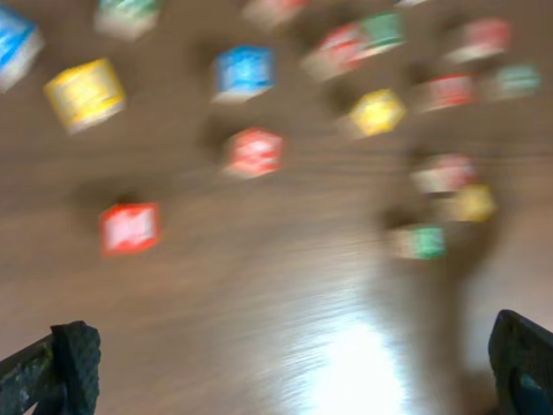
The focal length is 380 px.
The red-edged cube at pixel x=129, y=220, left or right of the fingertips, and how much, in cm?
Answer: Left by 12.1 cm
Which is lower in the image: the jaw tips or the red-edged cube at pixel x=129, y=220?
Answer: The jaw tips
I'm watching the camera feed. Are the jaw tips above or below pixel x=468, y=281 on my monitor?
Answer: Below
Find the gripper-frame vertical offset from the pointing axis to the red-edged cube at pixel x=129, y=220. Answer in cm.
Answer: Down by 6.7 cm
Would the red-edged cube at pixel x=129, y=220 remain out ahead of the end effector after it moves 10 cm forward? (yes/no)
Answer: Yes
